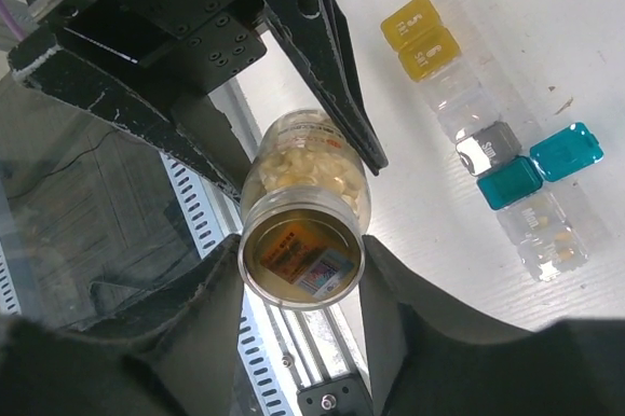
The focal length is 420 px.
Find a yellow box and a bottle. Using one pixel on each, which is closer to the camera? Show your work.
Yellow box: pixel (419, 16), depth ~ 32.4 cm
Bottle: pixel (307, 194), depth ~ 12.8 cm
Depths: 12.8 < 32.4
Closer to the camera: bottle
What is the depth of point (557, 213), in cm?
29.0
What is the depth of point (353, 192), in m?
0.149
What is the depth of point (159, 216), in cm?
147.4
